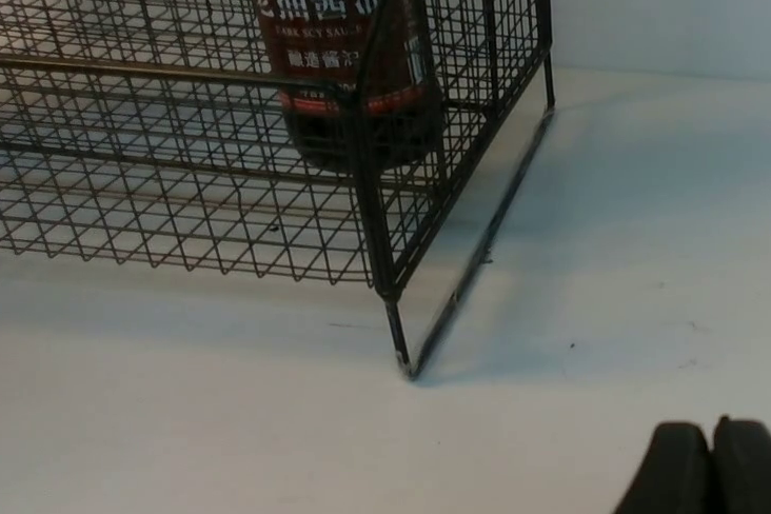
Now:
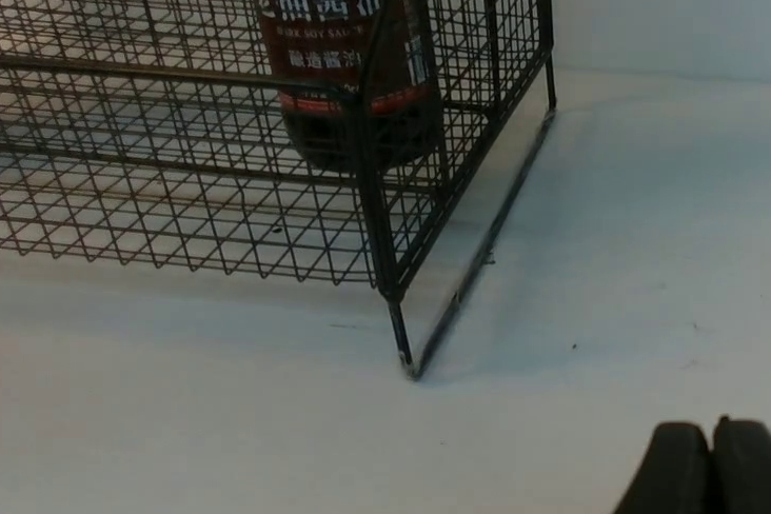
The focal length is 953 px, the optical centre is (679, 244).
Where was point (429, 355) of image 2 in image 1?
[426, 355]
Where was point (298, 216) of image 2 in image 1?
[295, 215]
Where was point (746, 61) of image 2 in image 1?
[745, 60]
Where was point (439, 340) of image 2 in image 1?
[437, 340]
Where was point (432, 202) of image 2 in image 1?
[429, 201]
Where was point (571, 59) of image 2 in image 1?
[570, 57]
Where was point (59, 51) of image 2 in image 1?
[55, 47]
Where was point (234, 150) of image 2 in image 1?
[231, 149]
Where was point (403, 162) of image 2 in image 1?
[401, 161]
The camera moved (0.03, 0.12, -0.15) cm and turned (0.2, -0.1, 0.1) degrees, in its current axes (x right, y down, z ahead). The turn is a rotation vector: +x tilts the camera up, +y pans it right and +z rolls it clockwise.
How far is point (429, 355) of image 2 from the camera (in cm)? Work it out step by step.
In image 1: (426, 355)
Lens distortion: small
Without the rotation = (426, 355) rotated by (-0.2, 0.1, -0.1) degrees = (428, 359)
Shift in y = 359 - 355 = 4 px, too small to triangulate
Estimated depth ≈ 37.7 cm
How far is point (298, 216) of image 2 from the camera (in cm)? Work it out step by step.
In image 1: (295, 215)
Lens distortion: small
Without the rotation = (295, 215) rotated by (-0.2, 0.1, -0.1) degrees = (297, 219)
Shift in y = 219 - 216 = 3 px, too small to triangulate
Estimated depth ≈ 44.8 cm
